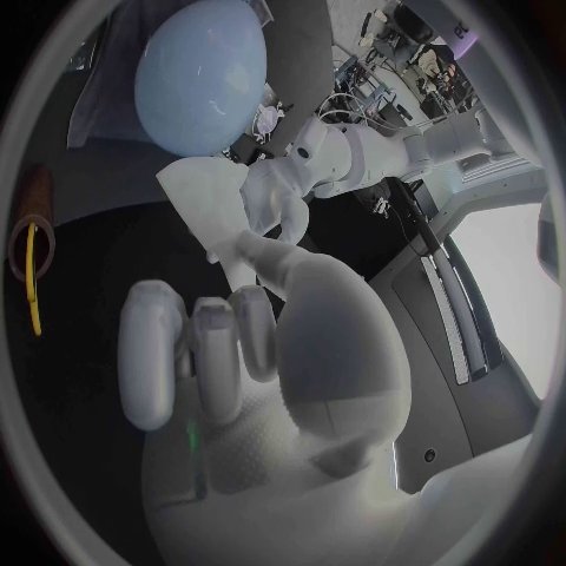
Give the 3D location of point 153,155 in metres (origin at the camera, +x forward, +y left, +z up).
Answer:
(0.225, 0.258, 0.212)

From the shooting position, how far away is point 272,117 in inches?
16.28

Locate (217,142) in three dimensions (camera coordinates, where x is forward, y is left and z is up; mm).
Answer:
(159, 76, 140)

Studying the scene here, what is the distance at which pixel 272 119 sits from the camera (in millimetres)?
422

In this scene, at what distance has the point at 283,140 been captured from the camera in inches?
22.71

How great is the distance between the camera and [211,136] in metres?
0.14

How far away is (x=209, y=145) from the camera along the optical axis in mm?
157

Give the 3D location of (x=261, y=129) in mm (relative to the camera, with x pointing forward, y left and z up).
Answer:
(424, 57, 402)

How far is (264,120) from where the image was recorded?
402mm

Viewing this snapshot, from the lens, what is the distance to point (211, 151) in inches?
6.69

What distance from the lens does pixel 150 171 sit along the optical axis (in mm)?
242

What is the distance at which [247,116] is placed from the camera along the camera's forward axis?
155mm
